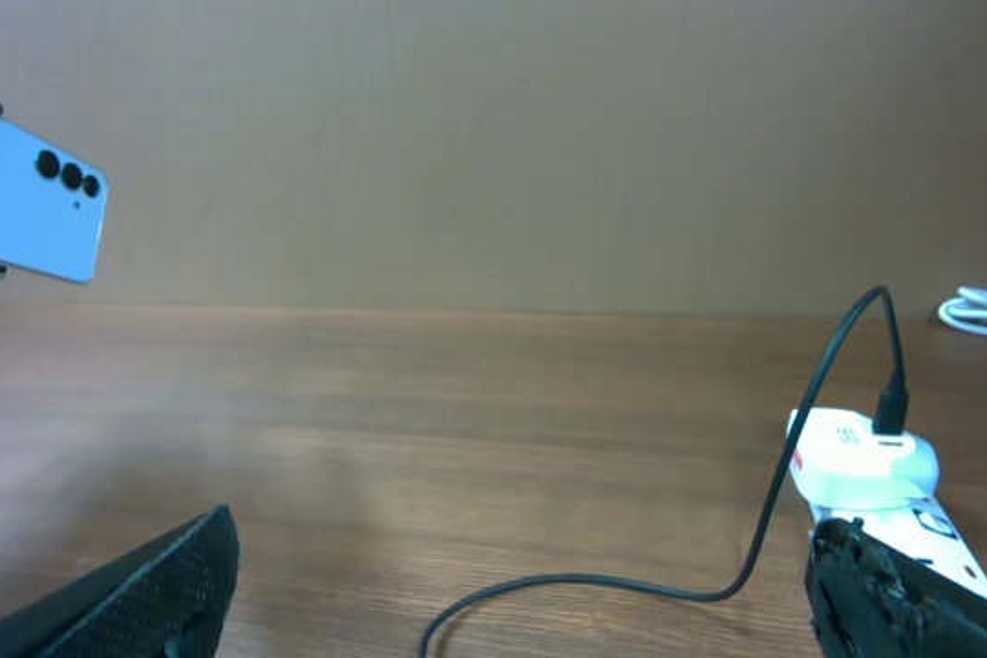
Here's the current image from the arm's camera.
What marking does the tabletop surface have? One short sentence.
It has a brown wood grain running across it.

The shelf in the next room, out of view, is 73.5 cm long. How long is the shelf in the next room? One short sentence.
The shelf is 73.5 cm long.

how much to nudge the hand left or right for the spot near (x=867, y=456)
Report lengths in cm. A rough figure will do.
right by 18

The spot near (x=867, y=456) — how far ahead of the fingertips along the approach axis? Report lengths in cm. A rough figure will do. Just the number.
19

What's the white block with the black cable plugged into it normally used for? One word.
Charging

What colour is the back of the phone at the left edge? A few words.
Light blue

